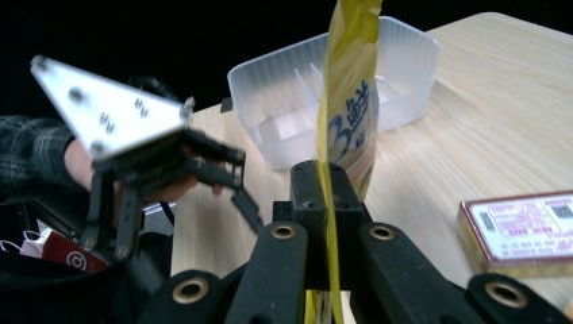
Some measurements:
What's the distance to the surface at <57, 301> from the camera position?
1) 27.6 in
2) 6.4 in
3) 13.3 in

3) 13.3 in

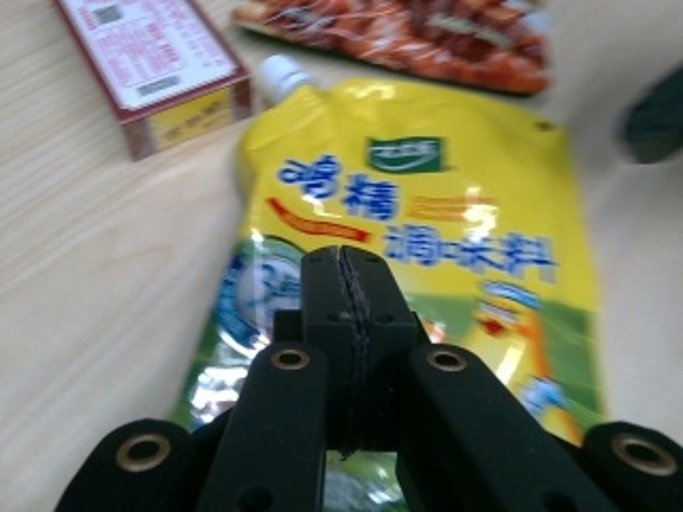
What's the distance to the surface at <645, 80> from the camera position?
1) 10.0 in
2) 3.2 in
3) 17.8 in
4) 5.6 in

1) 10.0 in

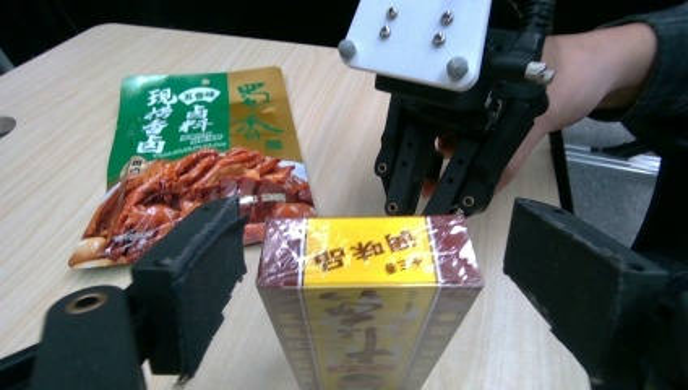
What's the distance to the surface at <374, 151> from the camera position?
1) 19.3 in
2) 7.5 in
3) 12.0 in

3) 12.0 in

